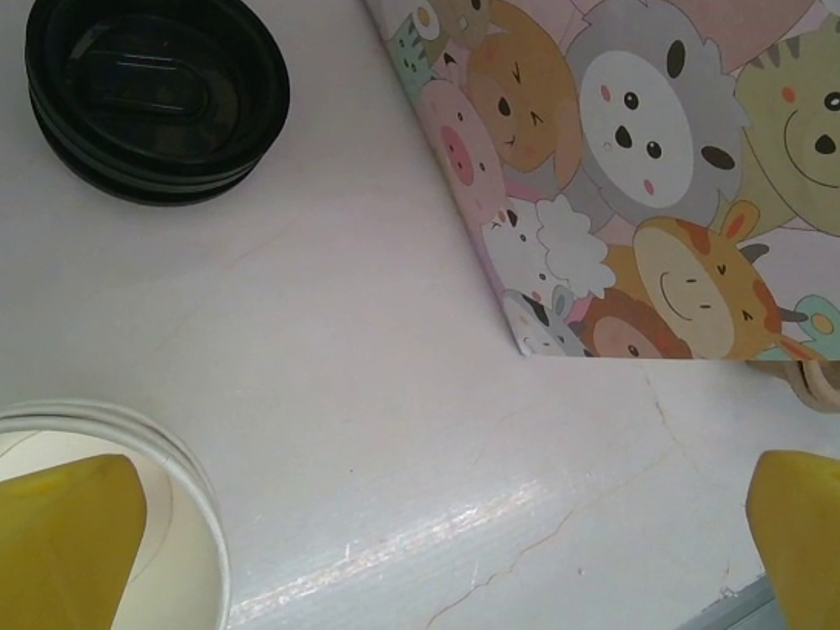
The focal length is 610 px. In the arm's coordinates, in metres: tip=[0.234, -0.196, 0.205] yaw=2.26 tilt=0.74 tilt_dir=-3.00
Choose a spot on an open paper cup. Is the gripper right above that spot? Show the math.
Open paper cup: pixel (11, 449)
Where the gripper would land: (260, 406)
Error right in the picture: about -0.087 m
Error up in the picture: about -0.010 m
Picture right, in the arm's axes = (cos(yaw), sin(yaw)) = (cos(2.26), sin(2.26)) = (-0.636, 0.772)
Picture up, in the arm's axes = (-sin(yaw), cos(yaw)) = (-0.772, -0.636)
Move = error right * picture right + error up * picture up = -0.087 * (-0.636, 0.772) + (-0.010) * (-0.772, -0.636) = (0.063, -0.061) m
Target = tip + move = (0.234, -0.196) + (0.063, -0.061) = (0.297, -0.257) m
Length of the move = sqrt(0.063^2 + (-0.061)^2) = 0.088 m
Lined up (within 0.02 m)? 0.088 >= 0.02, so no
